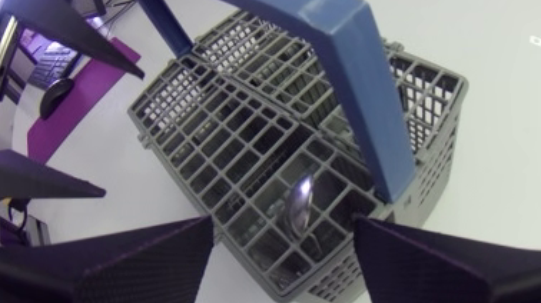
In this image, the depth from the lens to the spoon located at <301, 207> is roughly 12.9 centimeters.
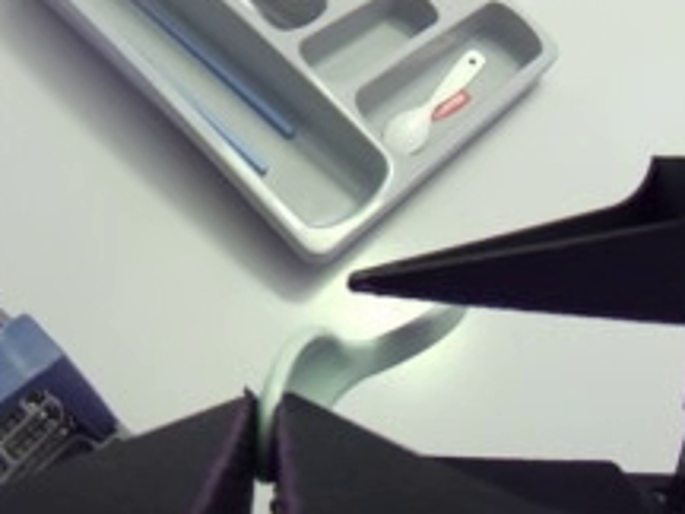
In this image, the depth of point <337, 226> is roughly 40.6 centimeters.
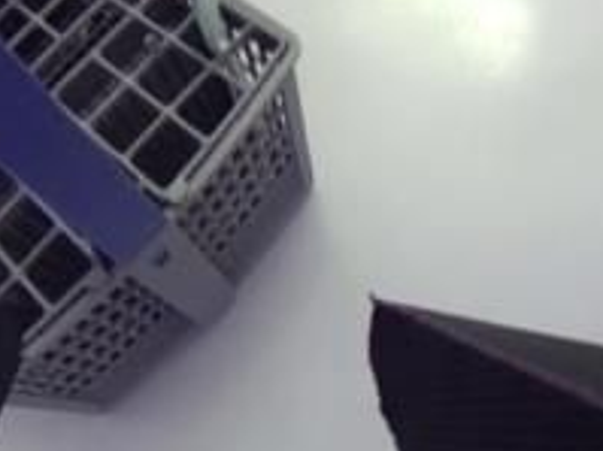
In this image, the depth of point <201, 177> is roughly 19.2 centimeters.
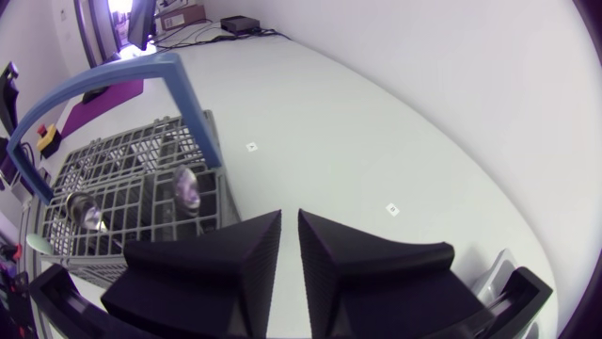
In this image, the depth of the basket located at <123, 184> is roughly 14.2 centimeters.
